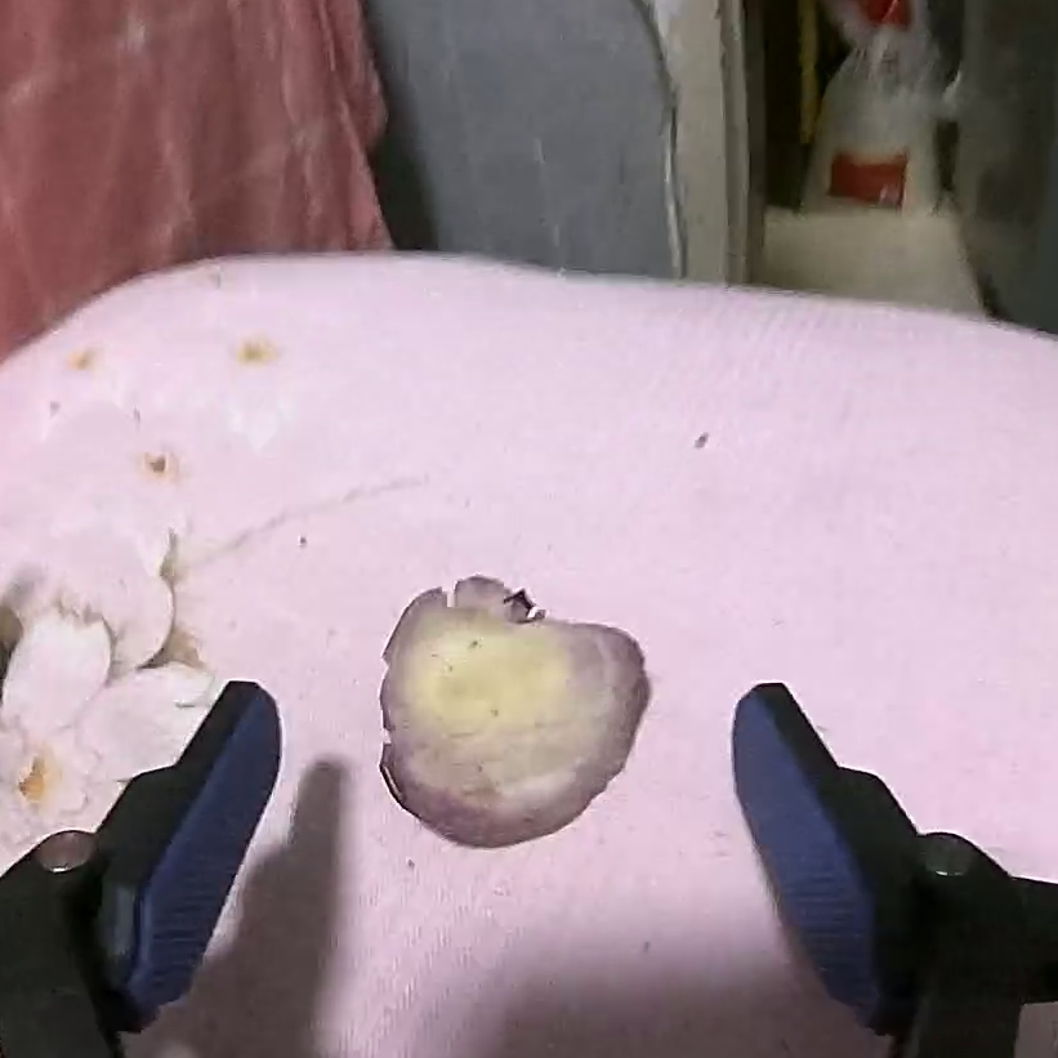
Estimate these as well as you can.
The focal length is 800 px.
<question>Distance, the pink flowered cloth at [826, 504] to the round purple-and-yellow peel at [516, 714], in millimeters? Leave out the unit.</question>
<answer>82</answer>
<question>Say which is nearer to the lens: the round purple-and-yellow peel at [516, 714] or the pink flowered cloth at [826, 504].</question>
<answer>round purple-and-yellow peel</answer>
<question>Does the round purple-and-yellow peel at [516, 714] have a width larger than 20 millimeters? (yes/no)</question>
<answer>yes</answer>
